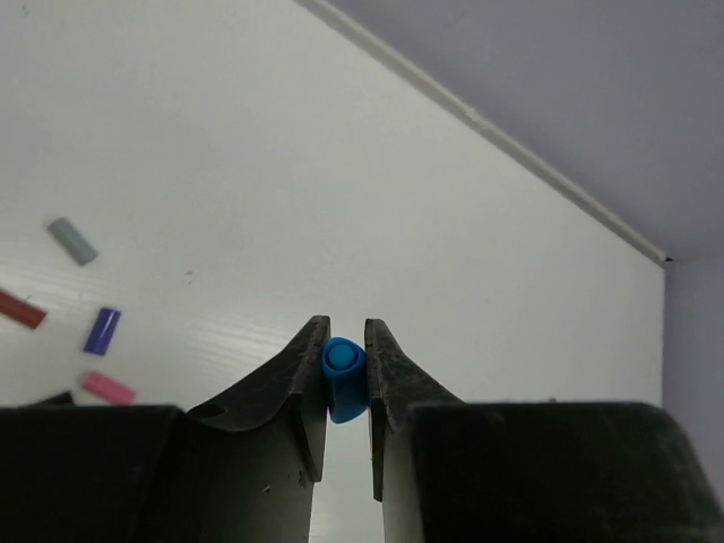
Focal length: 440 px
- How far apart, point to point, are the blue pen cap at column 342, row 384 and the surface at column 522, row 80? I need it in millimeters. Leave out the unit.
= 455
- What's the camera's distance to the blue pen cap at column 342, row 384? I need it in millimeters. Leave out the unit.
= 130
- Guess how far the surface at column 652, row 491 is from the lens. I need it in millimeters. Leave out the unit.
= 29
- In the actual world, the surface at column 529, row 335 is how far from the surface at column 360, row 291? I need it in millimeters. Leave out the unit.
= 255
- Determine the distance from the surface at column 696, row 372 to the surface at column 48, row 324. I need it in millimeters. Leave out the unit.
= 894
- What's the spatial distance between the surface at column 278, row 441 and the surface at column 652, row 491? I need it in millimeters. Leave out the unit.
= 49
- Which one is more in the foreground, the surface at column 360, row 291 or the surface at column 522, row 80?
= surface at column 360, row 291
- Which one is closer up, the surface at column 48, row 324 or the surface at column 529, row 335?
= surface at column 48, row 324
